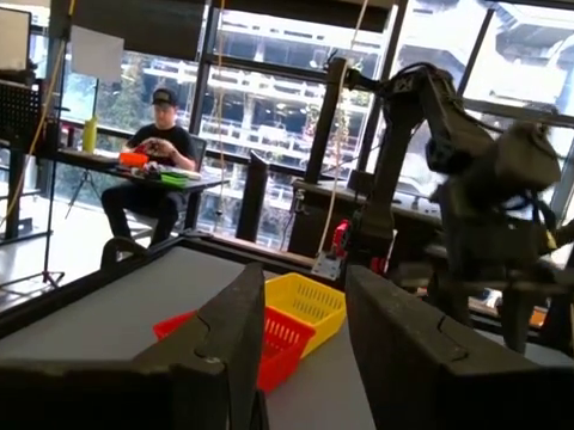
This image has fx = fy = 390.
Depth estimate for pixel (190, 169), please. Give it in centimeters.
250.3
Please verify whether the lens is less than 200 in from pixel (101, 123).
Yes
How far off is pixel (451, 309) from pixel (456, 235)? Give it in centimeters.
8.0
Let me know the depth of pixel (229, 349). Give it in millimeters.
61
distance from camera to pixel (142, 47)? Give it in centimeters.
292.4
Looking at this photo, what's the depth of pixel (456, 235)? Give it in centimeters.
43.4
